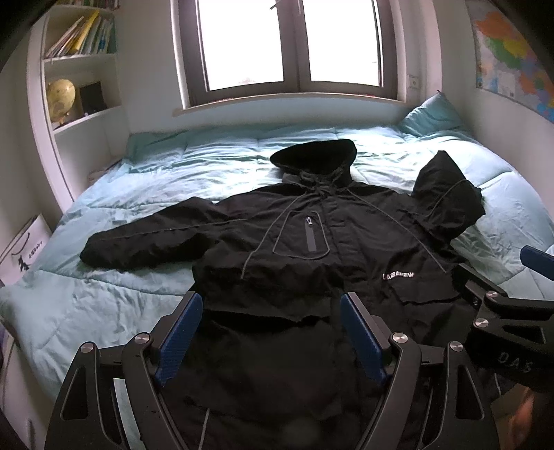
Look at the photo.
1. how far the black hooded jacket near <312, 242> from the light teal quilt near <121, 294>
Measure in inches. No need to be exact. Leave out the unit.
16
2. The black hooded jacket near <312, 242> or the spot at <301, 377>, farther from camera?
black hooded jacket near <312, 242>
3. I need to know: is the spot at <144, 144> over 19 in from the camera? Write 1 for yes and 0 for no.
1
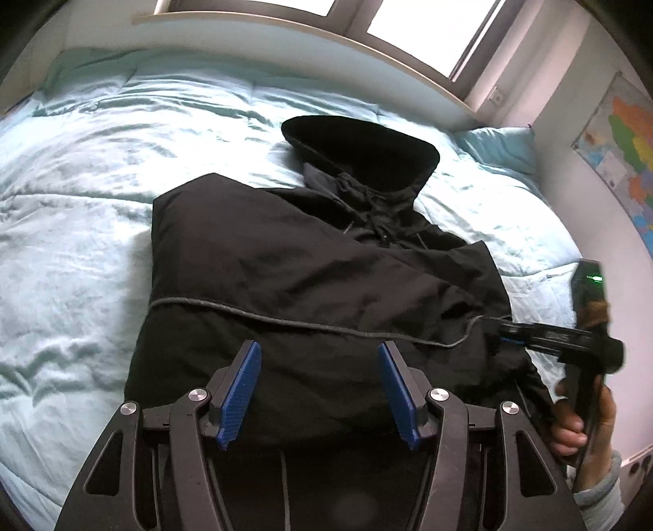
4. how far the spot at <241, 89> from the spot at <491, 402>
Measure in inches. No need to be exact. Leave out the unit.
31
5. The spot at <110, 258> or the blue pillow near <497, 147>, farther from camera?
blue pillow near <497, 147>
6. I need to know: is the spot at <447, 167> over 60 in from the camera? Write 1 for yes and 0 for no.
0
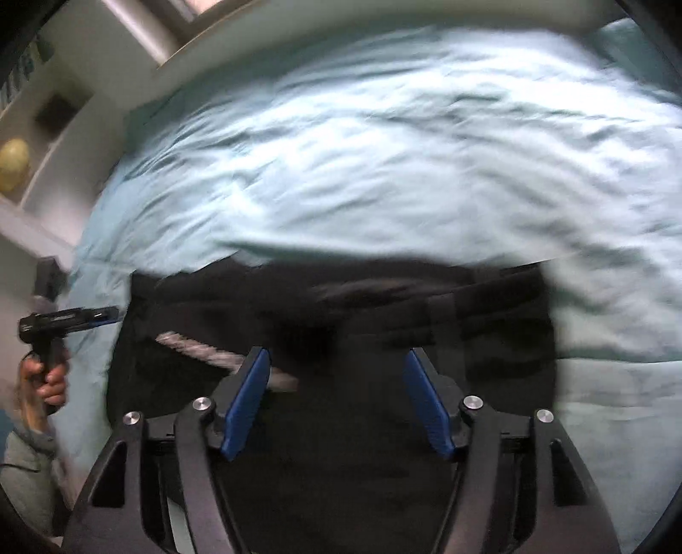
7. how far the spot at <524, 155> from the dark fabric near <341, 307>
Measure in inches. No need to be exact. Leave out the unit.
11
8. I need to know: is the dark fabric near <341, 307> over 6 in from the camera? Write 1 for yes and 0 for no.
1
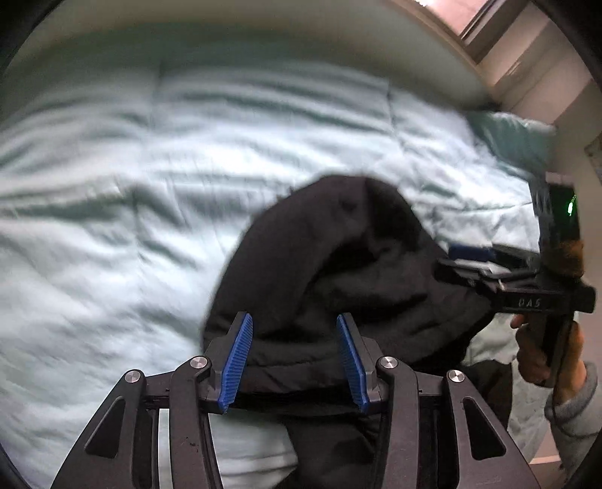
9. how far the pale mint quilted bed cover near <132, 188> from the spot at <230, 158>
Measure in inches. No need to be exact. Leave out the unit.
4
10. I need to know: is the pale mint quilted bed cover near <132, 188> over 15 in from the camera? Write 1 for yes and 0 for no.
0
